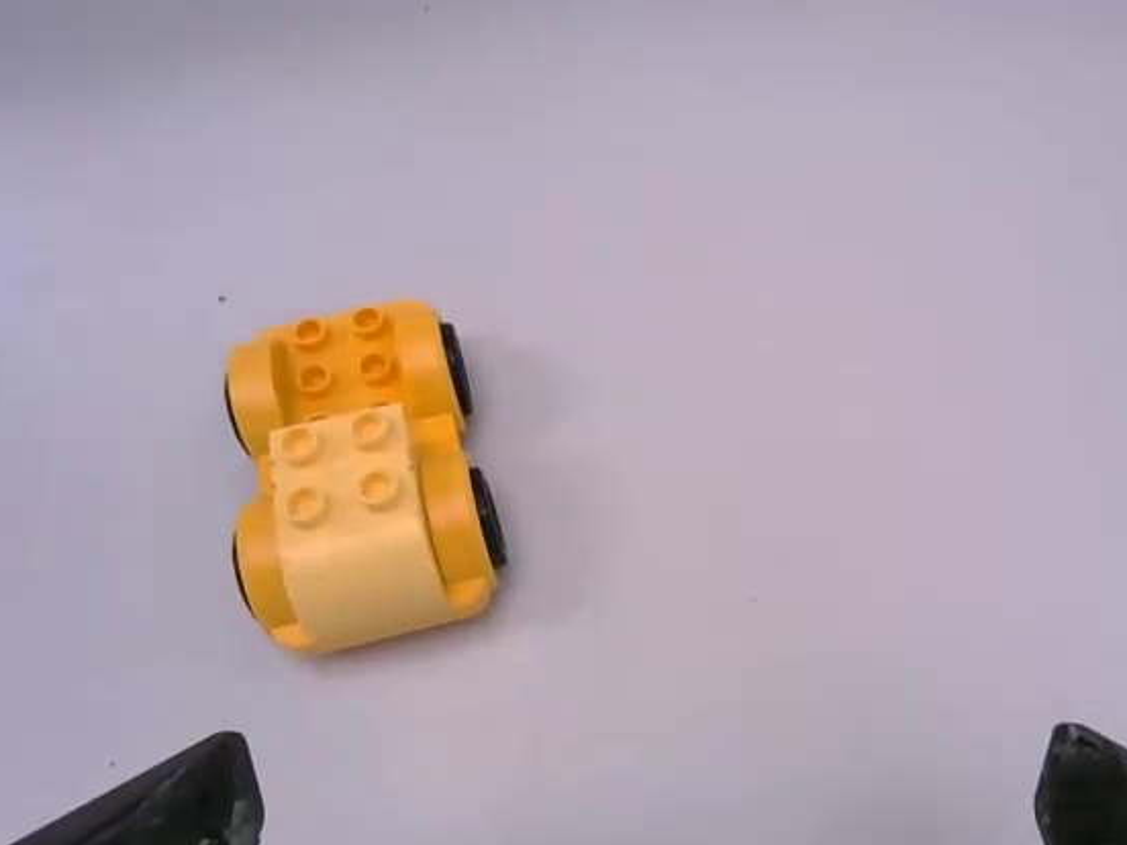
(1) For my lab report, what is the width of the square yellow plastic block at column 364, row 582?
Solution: Approx. 3.2 cm
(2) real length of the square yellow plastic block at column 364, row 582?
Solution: Approx. 5.3 cm
